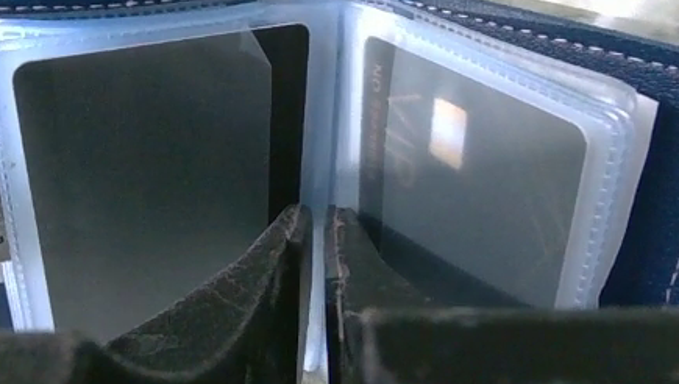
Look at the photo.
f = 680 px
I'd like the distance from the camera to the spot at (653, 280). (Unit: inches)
4.3 inches.
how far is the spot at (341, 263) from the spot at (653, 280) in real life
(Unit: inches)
2.0 inches.
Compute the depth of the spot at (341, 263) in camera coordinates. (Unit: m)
0.107 metres.
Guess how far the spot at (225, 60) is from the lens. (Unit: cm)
12.4 centimetres.
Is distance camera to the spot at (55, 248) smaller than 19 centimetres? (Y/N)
Y.
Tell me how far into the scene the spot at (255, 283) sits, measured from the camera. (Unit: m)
0.098 metres.
